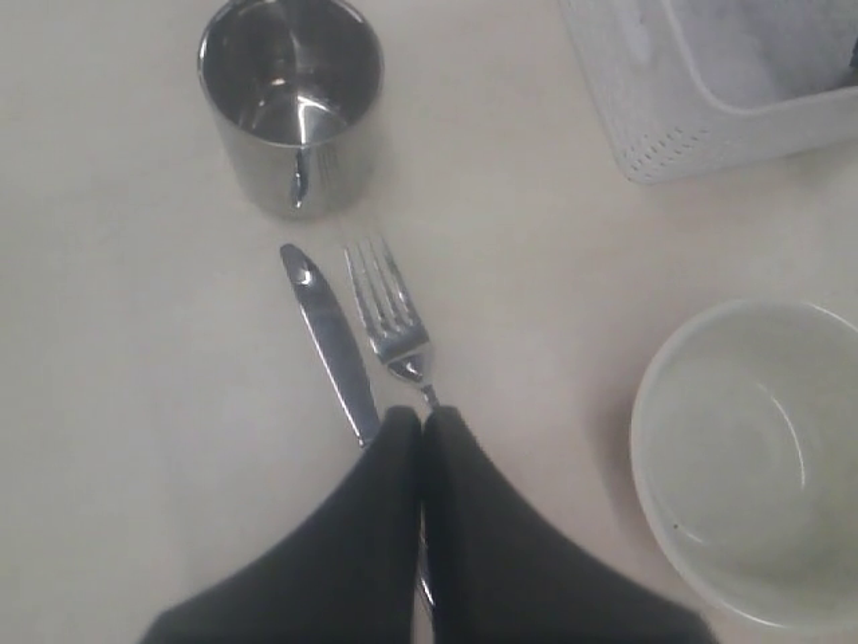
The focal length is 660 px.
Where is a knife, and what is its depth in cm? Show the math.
Position in the image: (329, 342)
Endpoints: (317, 349), (351, 334)
Size in the image = √((351 − 317)² + (349 − 334)²) = 37 px
Actual size ≈ 1.6 cm
Depth = focal length × actual size ÷ size in the image = 660 × 1.6 ÷ 37 = 28.5 cm
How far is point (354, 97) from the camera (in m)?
0.276
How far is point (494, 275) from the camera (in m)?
0.314
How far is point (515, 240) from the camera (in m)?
0.321
